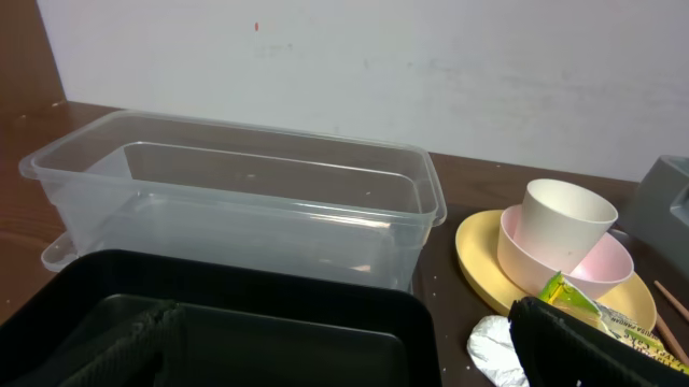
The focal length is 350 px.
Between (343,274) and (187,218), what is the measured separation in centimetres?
12.9

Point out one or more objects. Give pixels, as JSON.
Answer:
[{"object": "white bowl", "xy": [570, 268]}, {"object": "small cup", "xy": [568, 215]}]

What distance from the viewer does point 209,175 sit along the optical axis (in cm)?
38.9

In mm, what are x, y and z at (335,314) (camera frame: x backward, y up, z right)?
(-279, -96, -10)

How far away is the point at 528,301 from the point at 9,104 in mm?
755

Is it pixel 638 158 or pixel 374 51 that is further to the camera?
pixel 638 158

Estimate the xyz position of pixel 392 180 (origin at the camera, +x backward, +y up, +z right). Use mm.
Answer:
(-371, 15, 48)

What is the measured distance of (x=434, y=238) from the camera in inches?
15.66

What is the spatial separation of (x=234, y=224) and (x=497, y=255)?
0.263 meters

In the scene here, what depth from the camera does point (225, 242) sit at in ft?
0.899

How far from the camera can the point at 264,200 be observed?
25.0 centimetres

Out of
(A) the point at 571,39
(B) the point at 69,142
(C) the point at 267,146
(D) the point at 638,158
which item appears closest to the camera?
(B) the point at 69,142

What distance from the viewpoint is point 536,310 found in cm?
8.6

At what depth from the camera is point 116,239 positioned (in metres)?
0.290

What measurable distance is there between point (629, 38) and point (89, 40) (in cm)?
83.7

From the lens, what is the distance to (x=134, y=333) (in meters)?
0.073

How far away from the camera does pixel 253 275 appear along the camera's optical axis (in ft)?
0.882

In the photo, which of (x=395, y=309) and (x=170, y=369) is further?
(x=395, y=309)
